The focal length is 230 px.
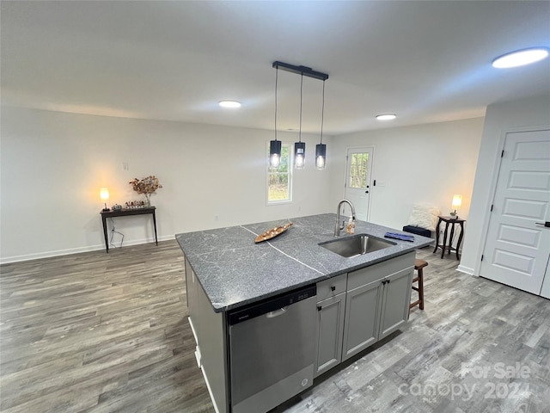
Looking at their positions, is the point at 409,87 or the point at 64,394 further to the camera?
the point at 409,87

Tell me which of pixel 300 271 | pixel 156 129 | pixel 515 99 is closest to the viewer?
pixel 300 271

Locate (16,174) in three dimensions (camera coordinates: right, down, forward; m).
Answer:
(-3.87, -0.48, 3.47)

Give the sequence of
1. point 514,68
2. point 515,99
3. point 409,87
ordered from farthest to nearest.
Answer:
point 515,99 > point 409,87 > point 514,68

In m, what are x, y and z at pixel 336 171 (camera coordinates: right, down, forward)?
(1.71, -0.97, 6.44)

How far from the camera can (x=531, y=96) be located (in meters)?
2.64

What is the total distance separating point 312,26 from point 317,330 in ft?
6.18

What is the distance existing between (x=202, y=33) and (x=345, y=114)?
104 inches

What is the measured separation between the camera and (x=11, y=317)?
236 cm

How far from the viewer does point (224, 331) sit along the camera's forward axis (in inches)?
48.1

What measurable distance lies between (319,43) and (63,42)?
5.52ft

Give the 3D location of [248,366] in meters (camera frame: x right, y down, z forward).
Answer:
(-0.15, 0.90, 1.30)

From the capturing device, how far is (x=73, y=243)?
3957 mm

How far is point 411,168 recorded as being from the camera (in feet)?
15.5

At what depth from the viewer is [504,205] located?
119 inches

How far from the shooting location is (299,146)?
2154mm

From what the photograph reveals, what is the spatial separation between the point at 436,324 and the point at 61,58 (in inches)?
159

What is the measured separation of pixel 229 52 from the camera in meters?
1.62

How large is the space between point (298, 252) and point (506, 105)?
3.30 meters

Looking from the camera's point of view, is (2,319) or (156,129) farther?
(156,129)

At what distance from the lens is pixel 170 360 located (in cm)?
189

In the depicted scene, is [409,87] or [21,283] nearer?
[409,87]

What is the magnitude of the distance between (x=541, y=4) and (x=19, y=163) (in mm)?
5622
